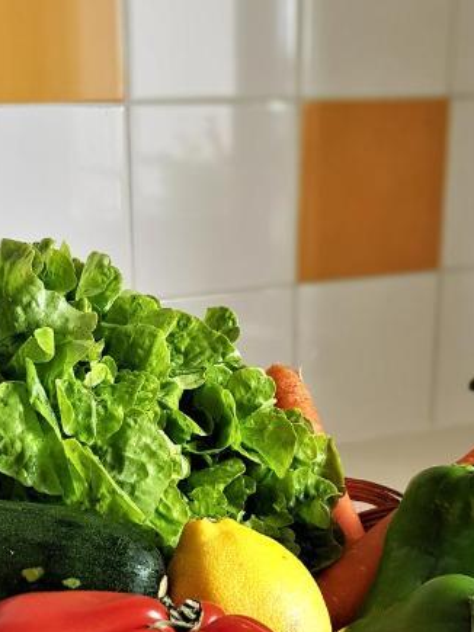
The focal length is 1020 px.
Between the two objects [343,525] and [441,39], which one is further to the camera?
[441,39]

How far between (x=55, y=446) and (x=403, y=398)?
79cm

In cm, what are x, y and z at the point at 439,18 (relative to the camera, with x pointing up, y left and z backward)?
(34, -23, -125)

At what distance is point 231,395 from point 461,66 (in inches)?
28.9

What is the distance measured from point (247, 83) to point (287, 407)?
0.49m

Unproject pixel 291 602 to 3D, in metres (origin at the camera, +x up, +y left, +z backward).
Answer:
(-0.15, -0.03, -0.52)

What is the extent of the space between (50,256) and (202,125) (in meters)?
0.50

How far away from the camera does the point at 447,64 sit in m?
1.27

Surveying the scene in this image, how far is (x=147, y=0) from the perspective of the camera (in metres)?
1.08

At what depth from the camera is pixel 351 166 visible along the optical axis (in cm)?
123

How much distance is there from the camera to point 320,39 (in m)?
1.18

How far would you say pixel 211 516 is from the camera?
0.64 m

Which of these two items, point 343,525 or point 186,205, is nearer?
point 343,525

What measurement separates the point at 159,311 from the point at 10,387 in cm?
13

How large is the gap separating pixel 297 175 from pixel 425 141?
18 cm

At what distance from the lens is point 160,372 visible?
2.17 feet

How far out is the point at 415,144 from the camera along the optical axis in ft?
4.15

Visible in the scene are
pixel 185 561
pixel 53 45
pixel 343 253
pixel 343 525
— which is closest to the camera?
pixel 185 561

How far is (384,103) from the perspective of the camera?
1233 mm

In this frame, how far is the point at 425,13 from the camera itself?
1.24 m

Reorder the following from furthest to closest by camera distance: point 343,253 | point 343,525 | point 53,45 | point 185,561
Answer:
point 343,253 > point 53,45 > point 343,525 > point 185,561

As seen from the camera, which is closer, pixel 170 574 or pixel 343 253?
pixel 170 574

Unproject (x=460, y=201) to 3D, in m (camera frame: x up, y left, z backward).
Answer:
(0.14, -0.27, -1.31)
